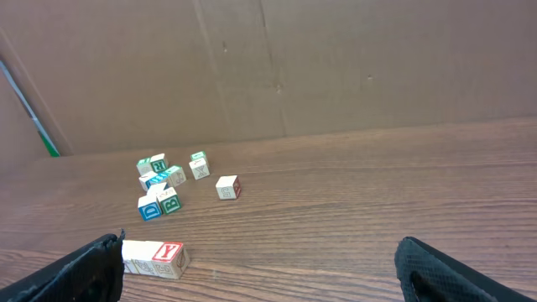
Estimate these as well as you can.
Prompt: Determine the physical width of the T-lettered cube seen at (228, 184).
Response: 0.040 m.

